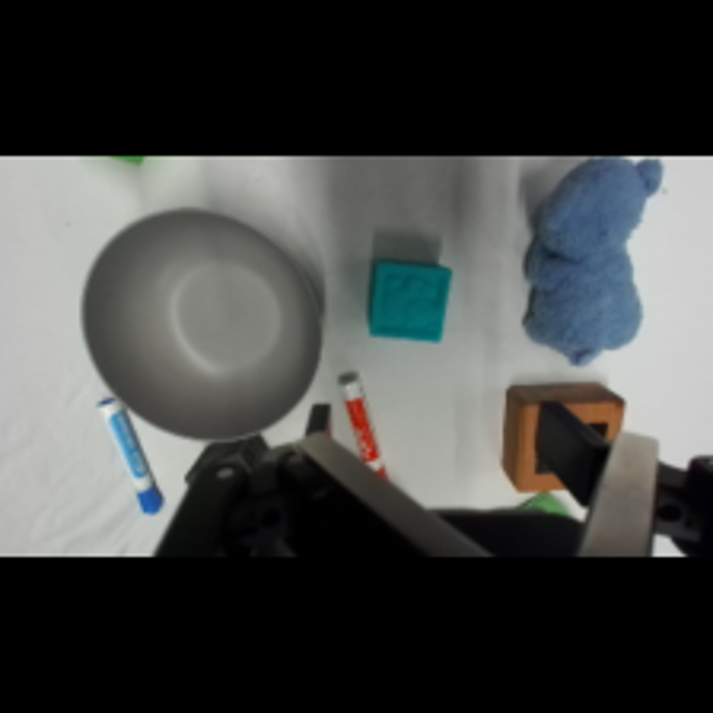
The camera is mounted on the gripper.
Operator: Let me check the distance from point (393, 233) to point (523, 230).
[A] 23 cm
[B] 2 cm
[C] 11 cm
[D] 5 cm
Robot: [C]
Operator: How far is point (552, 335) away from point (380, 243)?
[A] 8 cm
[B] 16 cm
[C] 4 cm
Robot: [B]
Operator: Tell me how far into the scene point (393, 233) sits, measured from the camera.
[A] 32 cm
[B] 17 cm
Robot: [A]
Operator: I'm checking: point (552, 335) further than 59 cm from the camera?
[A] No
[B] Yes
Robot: [A]
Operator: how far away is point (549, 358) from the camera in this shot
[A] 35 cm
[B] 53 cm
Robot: [A]
